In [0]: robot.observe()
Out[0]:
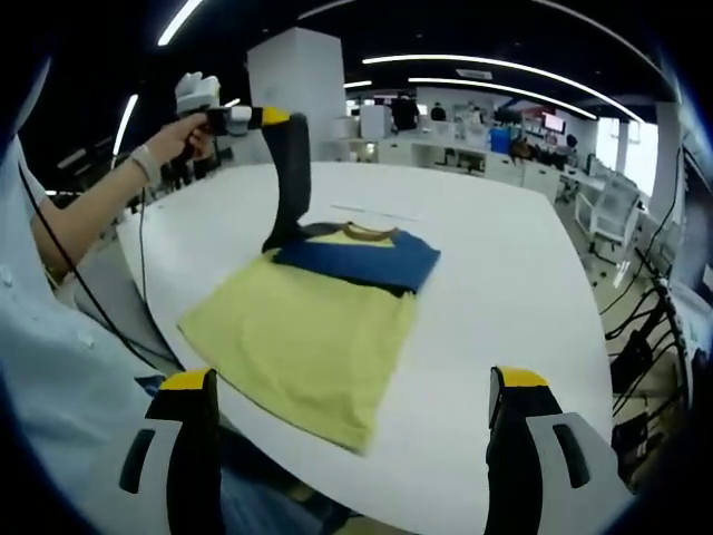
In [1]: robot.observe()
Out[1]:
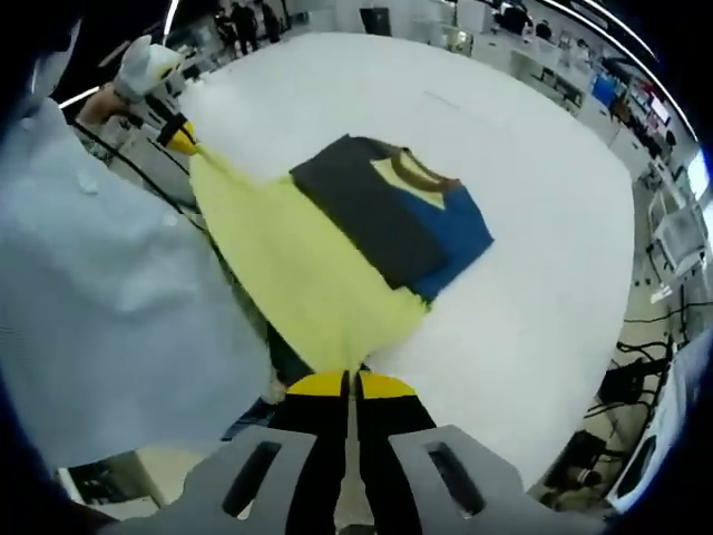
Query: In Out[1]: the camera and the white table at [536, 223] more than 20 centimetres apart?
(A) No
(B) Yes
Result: B
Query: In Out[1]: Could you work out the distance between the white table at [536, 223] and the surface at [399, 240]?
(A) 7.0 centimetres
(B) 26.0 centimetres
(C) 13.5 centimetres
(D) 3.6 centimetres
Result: B
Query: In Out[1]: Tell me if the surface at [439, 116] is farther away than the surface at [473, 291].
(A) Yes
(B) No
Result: A
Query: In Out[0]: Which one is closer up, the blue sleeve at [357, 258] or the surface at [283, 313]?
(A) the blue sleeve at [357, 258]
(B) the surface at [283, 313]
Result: B
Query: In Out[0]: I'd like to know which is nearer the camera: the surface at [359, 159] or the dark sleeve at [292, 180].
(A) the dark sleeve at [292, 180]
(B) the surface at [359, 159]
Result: A
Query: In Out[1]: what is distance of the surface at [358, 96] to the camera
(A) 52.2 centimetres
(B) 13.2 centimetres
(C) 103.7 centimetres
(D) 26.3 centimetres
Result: A
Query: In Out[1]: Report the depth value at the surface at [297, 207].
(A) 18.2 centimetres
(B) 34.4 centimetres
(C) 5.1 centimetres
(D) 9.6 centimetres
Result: B
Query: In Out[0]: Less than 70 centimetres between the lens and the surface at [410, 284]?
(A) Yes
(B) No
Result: A
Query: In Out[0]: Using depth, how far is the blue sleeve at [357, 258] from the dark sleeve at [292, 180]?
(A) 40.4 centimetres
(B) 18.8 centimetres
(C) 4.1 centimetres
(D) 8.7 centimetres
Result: B
